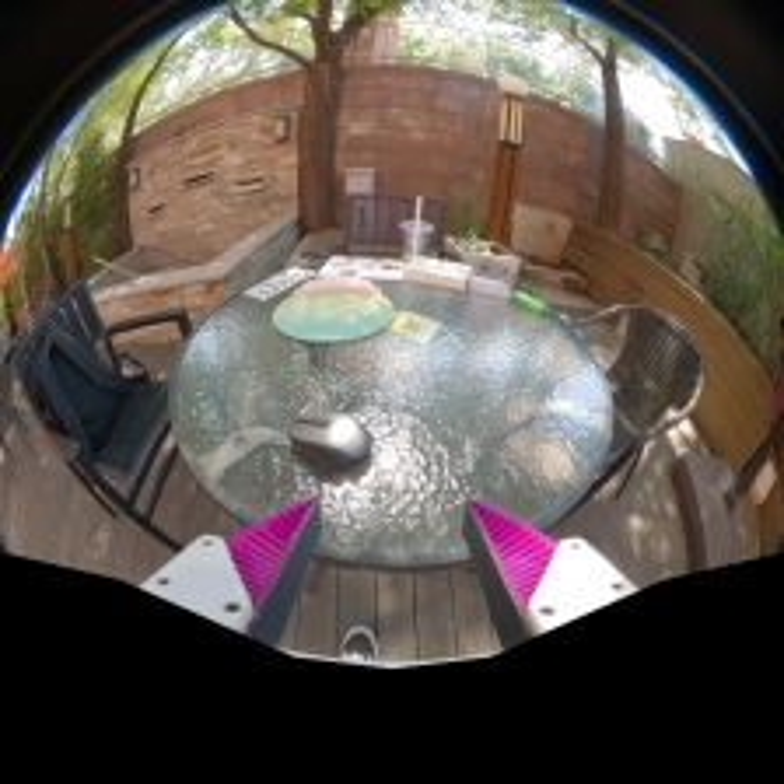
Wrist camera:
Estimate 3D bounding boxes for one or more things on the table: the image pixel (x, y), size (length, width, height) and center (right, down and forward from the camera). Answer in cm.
gray computer mouse: [327, 442], [8.7, 5.0, 3.5], [-6.7, 5.4, 31.5] cm

